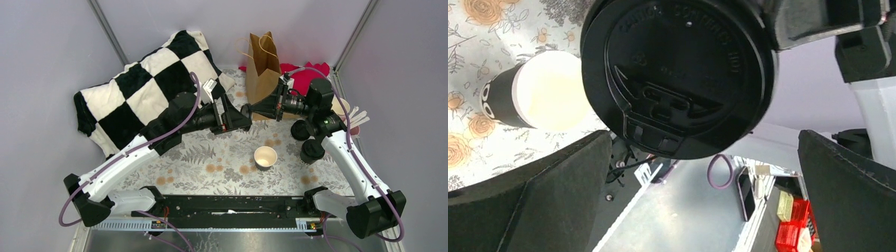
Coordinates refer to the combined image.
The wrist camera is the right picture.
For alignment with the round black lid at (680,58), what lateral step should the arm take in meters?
0.010 metres left
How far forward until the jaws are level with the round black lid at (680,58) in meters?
0.011 metres
